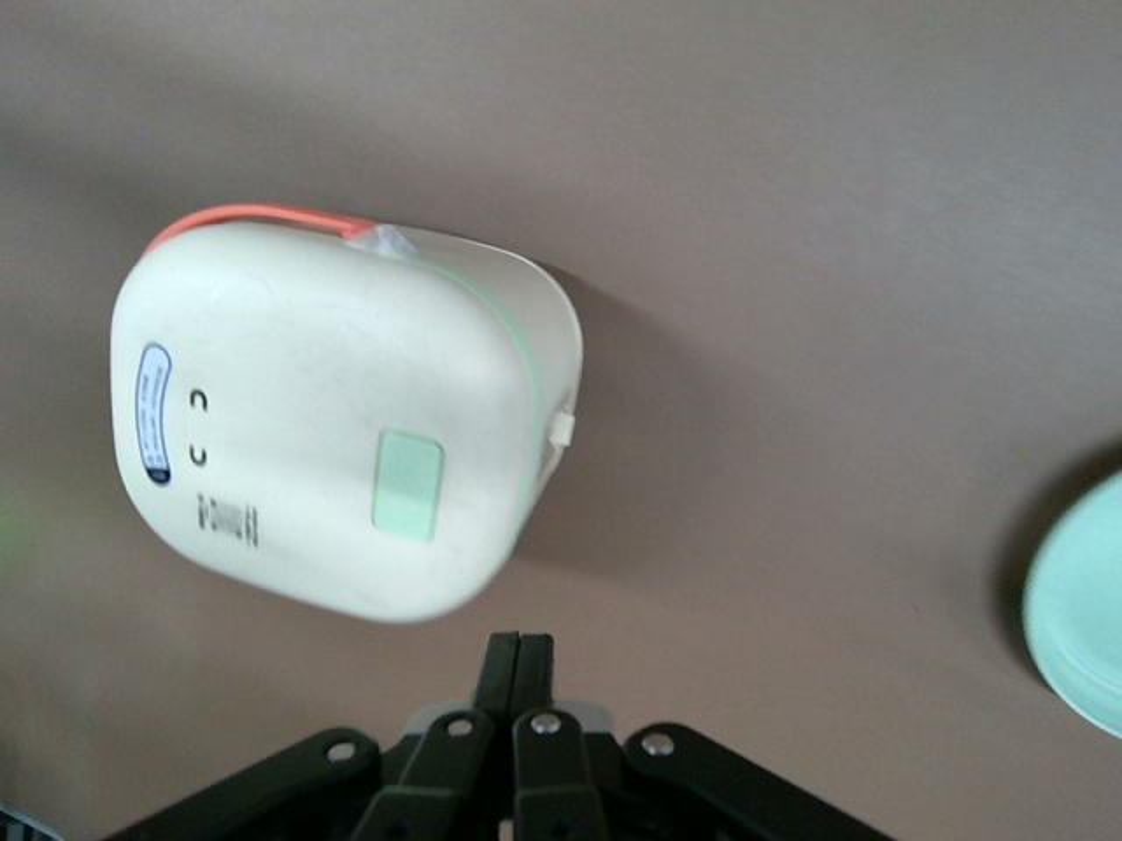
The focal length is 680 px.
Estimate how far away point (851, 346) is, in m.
0.390
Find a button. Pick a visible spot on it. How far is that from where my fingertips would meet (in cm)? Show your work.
Where the fingertips would meet: pixel (526, 653), depth ≈ 15.5 cm
Button: pixel (411, 459), depth ≈ 26.3 cm
Forward = object depth - fingertip depth = 26.3 - 15.5 = 10.8 cm
Right of the fingertips ≈ -5.2 cm
Down from the fingertips ≈ -3.8 cm
Distance = √(forward² + right² + down²) = √(10.8² + (-5.2)² + (-3.8)²) = 12.6 cm
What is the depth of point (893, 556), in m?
0.421
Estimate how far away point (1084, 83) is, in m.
0.332
